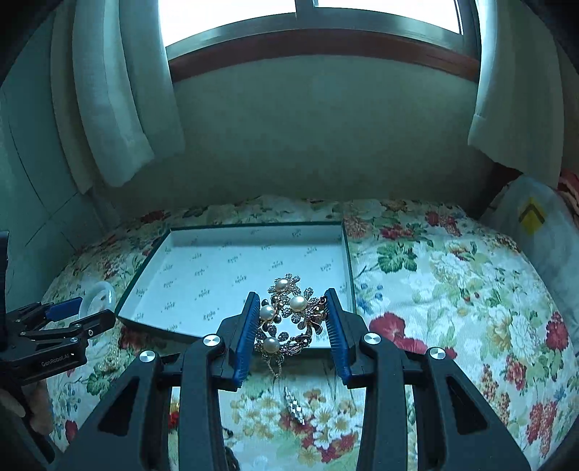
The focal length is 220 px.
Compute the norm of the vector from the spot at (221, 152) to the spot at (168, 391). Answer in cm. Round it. Roughly 56 centimeters in a straight line.
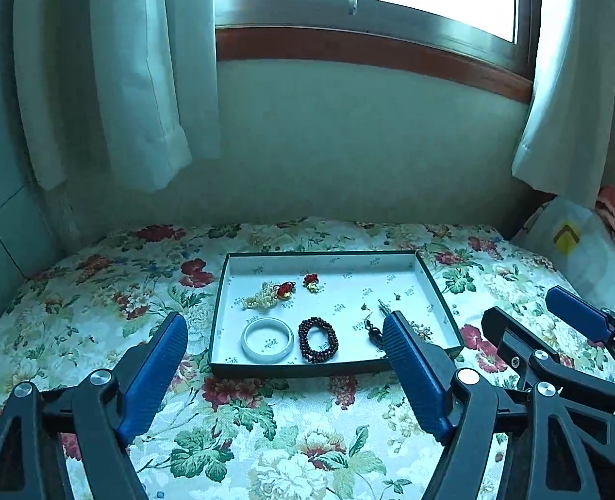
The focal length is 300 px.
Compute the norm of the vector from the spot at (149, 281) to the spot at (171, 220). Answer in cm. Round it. Roughly 24 centimeters in a straight line.
